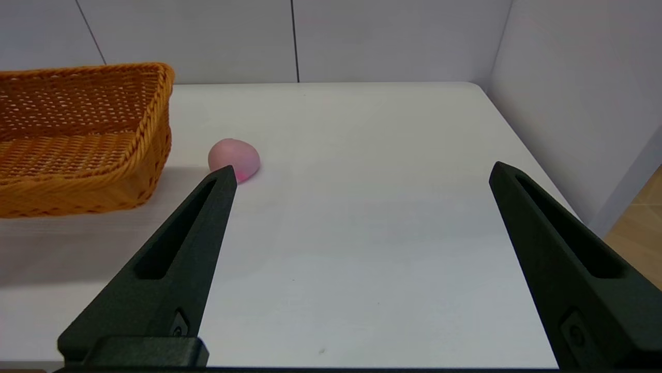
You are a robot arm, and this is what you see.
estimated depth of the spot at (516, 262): 32.6 cm
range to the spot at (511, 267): 32.1 cm
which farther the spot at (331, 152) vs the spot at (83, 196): the spot at (331, 152)
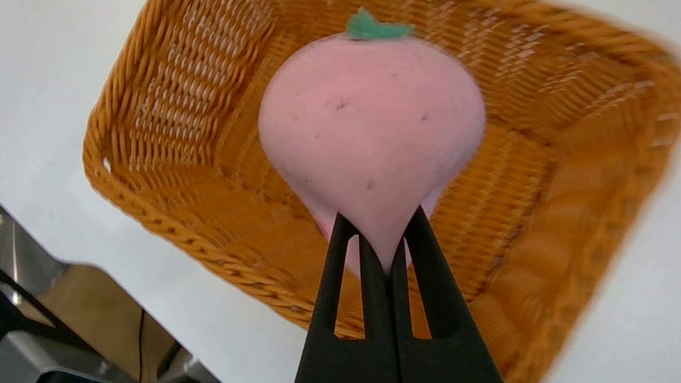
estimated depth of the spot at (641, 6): 29.3 cm
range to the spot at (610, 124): 23.7 cm
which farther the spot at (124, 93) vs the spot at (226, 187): the spot at (226, 187)
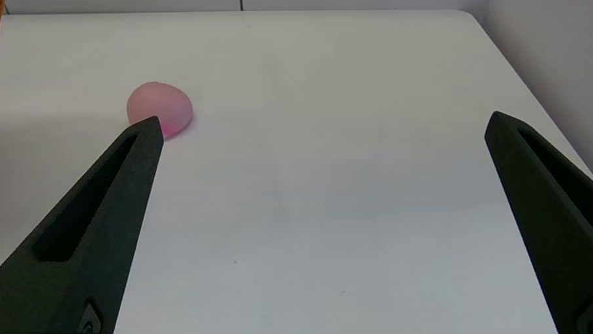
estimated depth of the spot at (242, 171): 39.3 cm
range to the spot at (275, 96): 48.7 cm
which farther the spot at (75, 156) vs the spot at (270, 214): the spot at (75, 156)
